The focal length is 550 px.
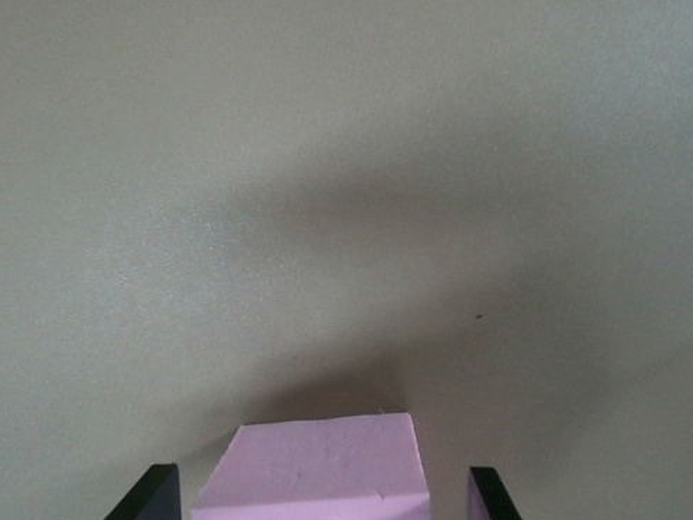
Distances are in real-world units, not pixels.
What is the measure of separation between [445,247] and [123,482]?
14.9cm

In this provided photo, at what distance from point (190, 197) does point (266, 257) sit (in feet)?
0.11

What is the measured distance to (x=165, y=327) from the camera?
0.649ft

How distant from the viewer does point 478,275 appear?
19.3 centimetres

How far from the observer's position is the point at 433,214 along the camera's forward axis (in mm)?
193

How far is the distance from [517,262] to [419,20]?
8.9 cm

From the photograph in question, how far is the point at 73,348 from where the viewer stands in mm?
199

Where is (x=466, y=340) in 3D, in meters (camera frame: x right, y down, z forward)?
(0.043, 0.029, 0.195)

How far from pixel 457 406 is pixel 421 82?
115 millimetres

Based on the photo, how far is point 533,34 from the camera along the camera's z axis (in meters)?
0.19

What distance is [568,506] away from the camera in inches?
7.75

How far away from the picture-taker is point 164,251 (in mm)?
196

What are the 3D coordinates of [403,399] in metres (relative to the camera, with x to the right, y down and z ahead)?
(0.021, 0.051, 0.197)

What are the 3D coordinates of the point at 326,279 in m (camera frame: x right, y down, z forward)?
(-0.007, 0.007, 0.195)

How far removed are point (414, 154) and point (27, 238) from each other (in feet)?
0.46

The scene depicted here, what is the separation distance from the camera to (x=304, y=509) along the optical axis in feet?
0.45

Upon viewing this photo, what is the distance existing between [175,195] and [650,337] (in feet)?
0.58

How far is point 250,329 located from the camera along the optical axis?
197 millimetres
